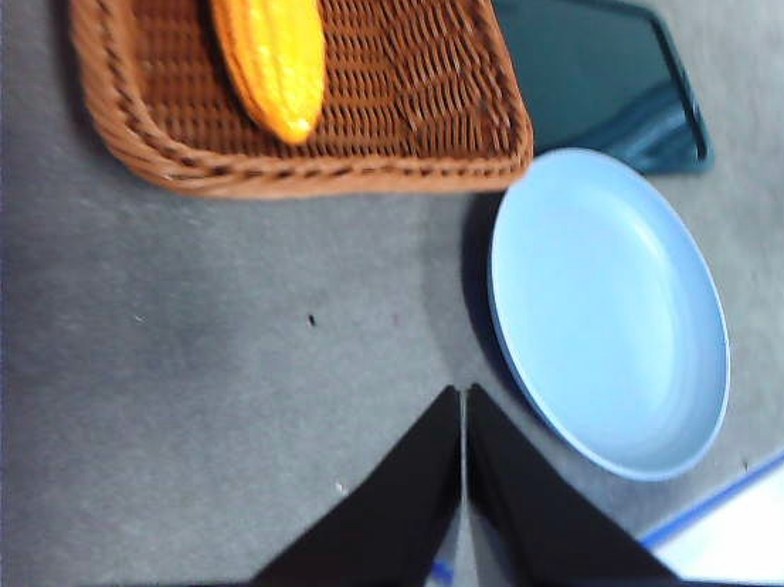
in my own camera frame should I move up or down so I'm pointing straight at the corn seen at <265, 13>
Up
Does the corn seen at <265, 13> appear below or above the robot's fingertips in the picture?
Above
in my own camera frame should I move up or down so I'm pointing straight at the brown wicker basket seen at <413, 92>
Up
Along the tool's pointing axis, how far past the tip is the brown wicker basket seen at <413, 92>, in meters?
About 0.255 m
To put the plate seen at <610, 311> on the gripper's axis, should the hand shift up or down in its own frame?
Down
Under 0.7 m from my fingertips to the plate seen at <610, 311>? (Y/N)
Y
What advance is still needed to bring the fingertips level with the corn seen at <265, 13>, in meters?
About 0.180 m
